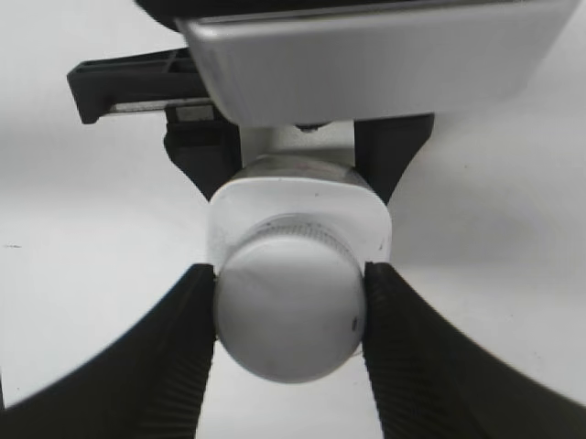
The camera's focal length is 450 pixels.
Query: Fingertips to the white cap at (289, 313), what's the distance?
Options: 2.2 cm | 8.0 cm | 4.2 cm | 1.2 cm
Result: 1.2 cm
